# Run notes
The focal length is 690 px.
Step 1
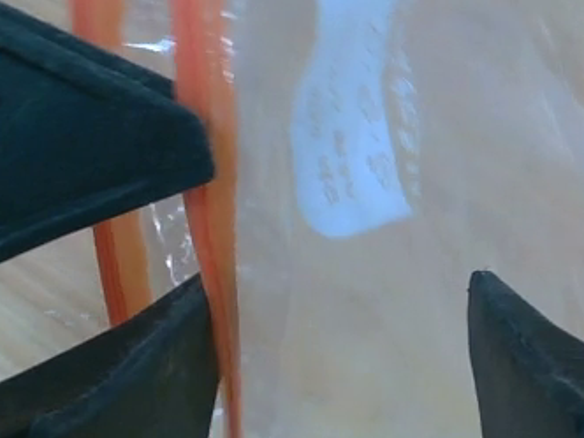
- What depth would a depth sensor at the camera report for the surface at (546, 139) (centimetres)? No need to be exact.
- 34 cm
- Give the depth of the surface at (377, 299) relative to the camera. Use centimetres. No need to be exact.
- 33 cm
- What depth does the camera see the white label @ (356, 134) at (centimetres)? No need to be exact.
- 34 cm
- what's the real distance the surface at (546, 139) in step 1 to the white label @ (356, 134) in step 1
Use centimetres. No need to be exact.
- 10 cm
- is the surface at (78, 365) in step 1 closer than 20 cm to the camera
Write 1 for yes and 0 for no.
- 1
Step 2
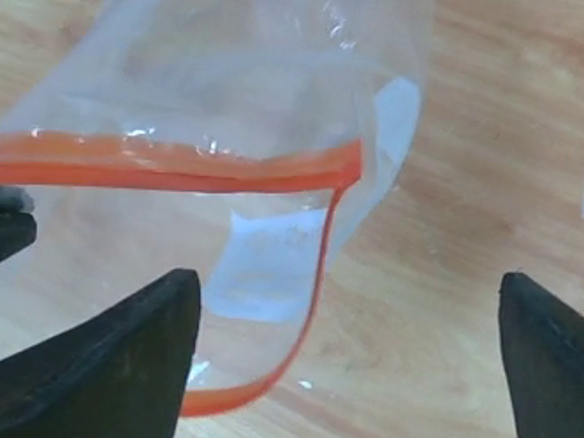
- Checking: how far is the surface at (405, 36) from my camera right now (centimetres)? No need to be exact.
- 38 cm
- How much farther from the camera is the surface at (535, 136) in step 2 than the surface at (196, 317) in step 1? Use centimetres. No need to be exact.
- 23 cm
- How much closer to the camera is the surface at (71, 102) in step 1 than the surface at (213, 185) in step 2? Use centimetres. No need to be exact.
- 5 cm
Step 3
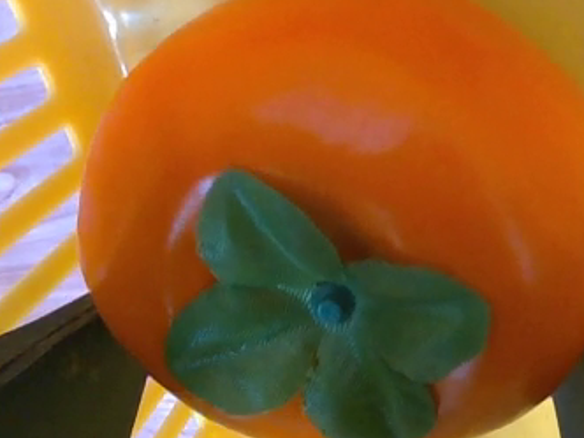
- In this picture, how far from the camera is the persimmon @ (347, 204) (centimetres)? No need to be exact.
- 9 cm
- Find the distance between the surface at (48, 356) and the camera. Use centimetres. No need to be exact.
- 10 cm
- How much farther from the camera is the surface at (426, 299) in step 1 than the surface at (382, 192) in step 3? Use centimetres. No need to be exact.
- 24 cm
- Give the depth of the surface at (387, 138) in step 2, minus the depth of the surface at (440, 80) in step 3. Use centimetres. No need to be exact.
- 28 cm
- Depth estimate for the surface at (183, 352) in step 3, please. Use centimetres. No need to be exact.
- 10 cm
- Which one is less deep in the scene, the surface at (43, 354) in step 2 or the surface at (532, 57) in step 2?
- the surface at (43, 354) in step 2
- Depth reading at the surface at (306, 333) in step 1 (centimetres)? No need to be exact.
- 33 cm
